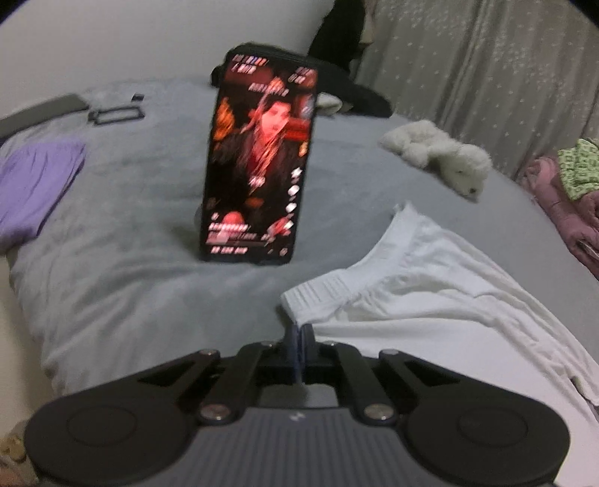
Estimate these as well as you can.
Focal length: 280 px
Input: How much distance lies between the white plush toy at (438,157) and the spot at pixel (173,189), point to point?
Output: ~53.2 cm
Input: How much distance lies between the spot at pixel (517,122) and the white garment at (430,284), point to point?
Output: ~238.8 cm
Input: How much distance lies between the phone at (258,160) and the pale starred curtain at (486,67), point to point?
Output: ~246.1 cm
